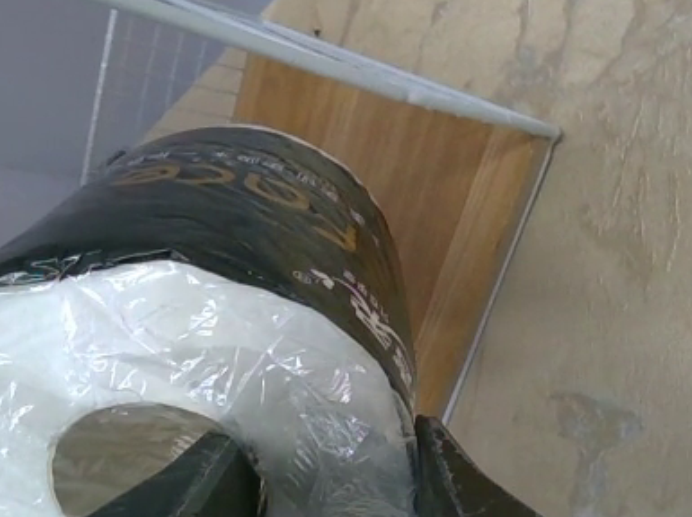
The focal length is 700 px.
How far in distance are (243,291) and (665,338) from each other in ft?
0.518

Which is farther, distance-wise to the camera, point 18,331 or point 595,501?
point 595,501

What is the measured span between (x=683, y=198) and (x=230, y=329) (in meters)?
0.161

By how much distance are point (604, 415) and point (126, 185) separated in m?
0.171

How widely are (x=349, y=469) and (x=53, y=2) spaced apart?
0.369 m

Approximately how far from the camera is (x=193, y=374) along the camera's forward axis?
114 millimetres

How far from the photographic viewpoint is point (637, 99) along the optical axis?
0.226 meters

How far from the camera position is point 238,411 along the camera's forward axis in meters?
0.116

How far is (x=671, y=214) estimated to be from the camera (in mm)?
215

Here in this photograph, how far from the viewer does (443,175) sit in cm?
27.0

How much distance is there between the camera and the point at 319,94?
329mm

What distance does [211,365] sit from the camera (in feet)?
0.373

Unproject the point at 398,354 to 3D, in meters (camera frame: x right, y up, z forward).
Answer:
(0.010, -0.018, 0.130)

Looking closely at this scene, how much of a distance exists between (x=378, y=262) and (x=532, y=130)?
0.379ft

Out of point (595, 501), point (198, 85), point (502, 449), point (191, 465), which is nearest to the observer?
point (191, 465)

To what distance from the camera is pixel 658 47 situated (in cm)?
22.1

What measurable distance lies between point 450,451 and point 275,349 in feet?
0.110

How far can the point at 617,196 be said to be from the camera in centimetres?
22.9

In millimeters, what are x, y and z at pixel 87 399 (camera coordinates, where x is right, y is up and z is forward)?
(-43, -24, 117)

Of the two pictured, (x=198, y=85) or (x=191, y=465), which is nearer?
(x=191, y=465)

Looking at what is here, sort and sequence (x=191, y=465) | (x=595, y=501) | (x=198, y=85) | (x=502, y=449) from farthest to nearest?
(x=198, y=85) > (x=502, y=449) > (x=595, y=501) > (x=191, y=465)

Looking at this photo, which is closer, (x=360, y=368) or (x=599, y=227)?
(x=360, y=368)

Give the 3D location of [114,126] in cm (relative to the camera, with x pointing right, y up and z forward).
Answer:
(-16.1, 9.1, 50.1)
